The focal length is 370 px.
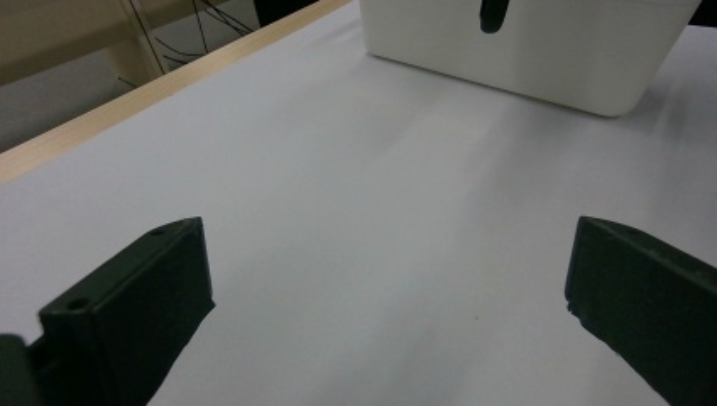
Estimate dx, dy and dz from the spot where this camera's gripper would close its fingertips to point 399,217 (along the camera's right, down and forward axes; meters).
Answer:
(0.018, 0.002, 0.132)

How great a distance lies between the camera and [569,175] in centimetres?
26.5

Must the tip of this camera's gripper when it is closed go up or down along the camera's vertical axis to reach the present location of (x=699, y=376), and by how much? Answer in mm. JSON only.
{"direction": "down", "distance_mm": 22}

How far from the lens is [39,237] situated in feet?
0.805

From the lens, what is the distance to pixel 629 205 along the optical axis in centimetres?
24.2

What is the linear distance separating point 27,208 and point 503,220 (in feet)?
1.099

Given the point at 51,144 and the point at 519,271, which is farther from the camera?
the point at 51,144

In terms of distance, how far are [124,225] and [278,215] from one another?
0.106m

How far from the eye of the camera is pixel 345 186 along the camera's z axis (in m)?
0.267

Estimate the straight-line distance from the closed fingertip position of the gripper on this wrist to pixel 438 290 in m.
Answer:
0.107

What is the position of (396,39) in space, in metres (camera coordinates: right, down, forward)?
(0.038, -0.165, 0.370)

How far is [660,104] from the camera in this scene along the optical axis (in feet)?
1.048

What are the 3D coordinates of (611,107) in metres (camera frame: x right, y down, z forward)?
(0.203, -0.077, 0.293)

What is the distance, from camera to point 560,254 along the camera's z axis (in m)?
0.218

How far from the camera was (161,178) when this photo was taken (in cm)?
28.3

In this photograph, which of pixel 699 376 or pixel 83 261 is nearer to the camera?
pixel 699 376

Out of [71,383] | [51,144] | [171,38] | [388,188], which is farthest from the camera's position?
[171,38]

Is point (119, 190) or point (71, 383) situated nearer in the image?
point (71, 383)

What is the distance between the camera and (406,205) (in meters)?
0.252

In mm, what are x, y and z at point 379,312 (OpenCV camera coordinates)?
(11, 59, 198)

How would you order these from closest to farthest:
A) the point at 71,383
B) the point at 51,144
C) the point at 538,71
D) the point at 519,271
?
1. the point at 71,383
2. the point at 519,271
3. the point at 538,71
4. the point at 51,144

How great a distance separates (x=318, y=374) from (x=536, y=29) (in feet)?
0.963

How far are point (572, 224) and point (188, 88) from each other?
0.371 meters

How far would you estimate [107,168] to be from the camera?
29.4 centimetres

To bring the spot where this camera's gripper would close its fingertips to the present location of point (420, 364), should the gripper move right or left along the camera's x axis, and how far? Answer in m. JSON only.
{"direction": "right", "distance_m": 0.020}

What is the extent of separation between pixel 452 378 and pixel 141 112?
354 millimetres

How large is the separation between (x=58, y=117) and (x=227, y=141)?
1.759m
